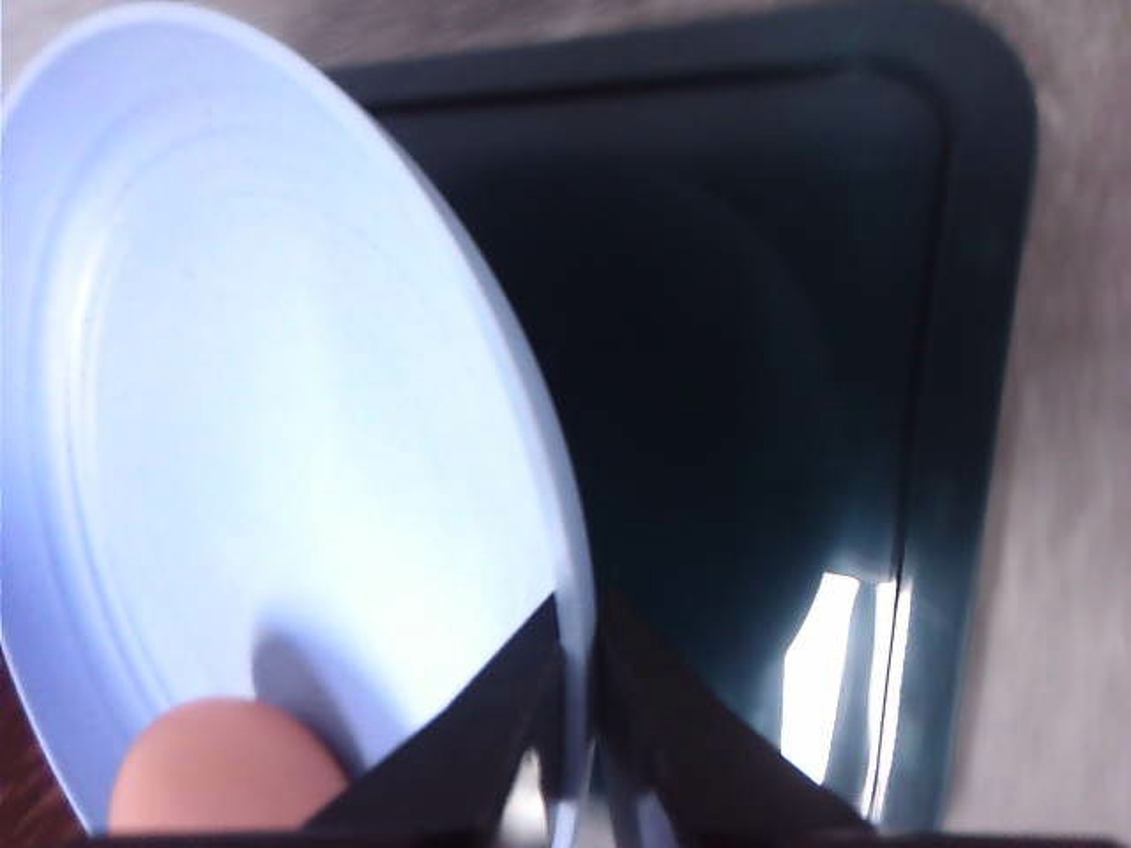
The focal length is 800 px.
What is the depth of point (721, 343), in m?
0.154
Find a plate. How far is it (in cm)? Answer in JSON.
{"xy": [288, 477], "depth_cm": 17.2}
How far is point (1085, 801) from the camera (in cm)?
13.6
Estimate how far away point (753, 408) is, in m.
0.152
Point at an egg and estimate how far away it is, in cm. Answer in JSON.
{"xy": [225, 764], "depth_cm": 16.5}
